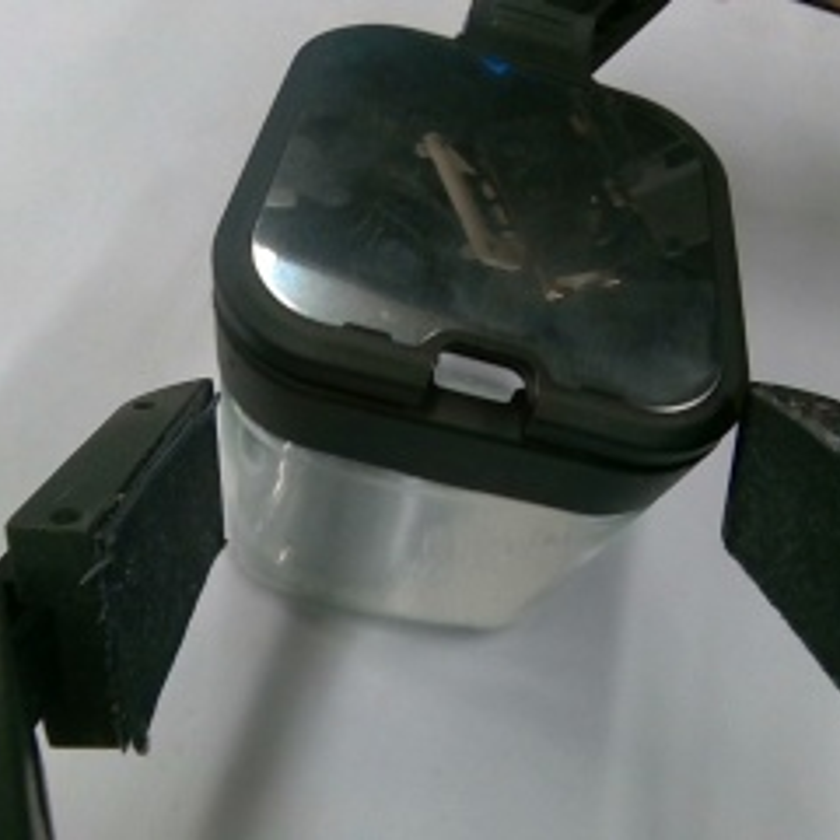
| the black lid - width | 7.0 centimetres. |
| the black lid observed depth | 11.0 centimetres. |
